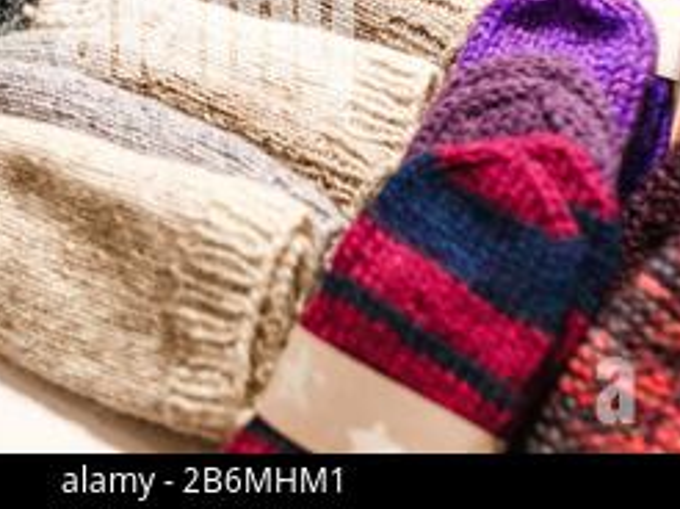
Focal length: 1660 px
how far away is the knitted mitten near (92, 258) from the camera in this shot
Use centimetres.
~77.3 centimetres
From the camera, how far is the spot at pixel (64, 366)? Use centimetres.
~76.7 centimetres
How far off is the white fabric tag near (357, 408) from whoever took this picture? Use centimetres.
~71.7 centimetres
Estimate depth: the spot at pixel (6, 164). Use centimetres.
~79.8 centimetres
